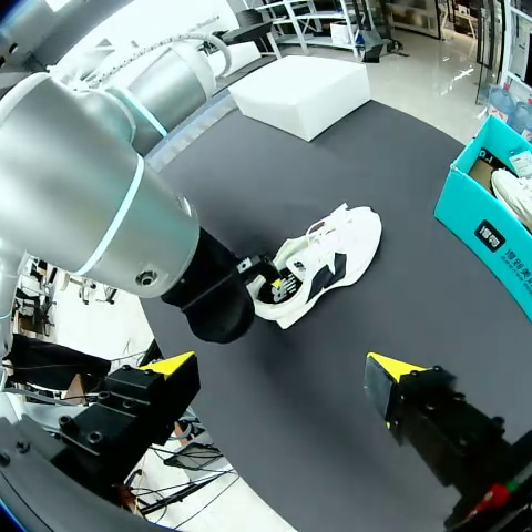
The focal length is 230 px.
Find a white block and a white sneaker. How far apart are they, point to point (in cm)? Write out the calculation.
White block: at (299, 94), depth ≈ 46.3 cm
White sneaker: at (326, 259), depth ≈ 38.9 cm
Difference in the image plane ≈ 43.1 cm
Depth difference = 46.3 − 38.9 = 7.4 cm
Distance = √(difference in the image plane² + depth difference²) = √(43.1² + 7.4²) = 43.7 cm
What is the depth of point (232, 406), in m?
0.419
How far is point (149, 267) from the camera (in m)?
0.141
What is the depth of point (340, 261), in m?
0.399
